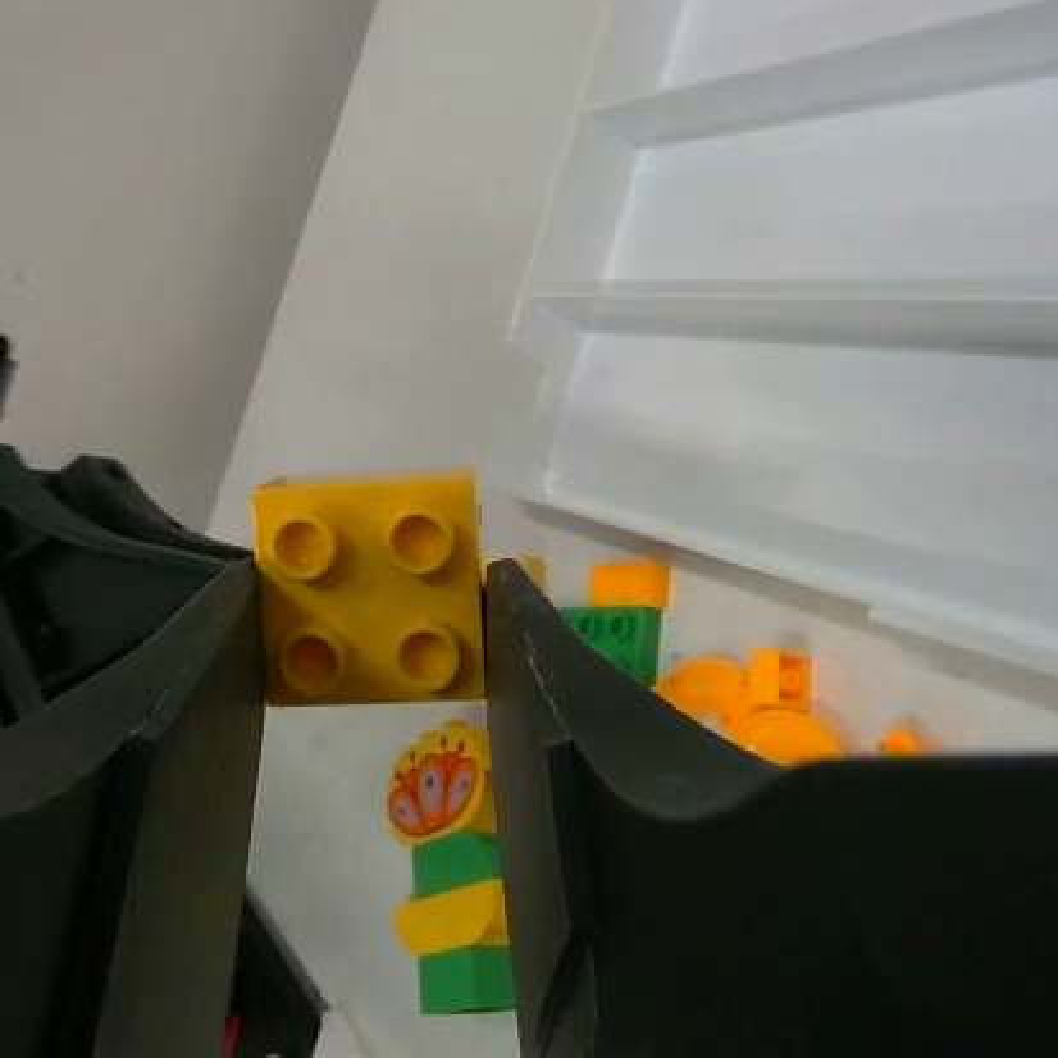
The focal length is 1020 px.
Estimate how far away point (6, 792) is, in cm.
6.8
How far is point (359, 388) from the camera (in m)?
0.594
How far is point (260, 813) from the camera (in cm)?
56.3
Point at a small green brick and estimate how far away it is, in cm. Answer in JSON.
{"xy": [464, 859], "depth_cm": 35.8}
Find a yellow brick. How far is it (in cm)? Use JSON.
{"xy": [372, 616], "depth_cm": 13.9}
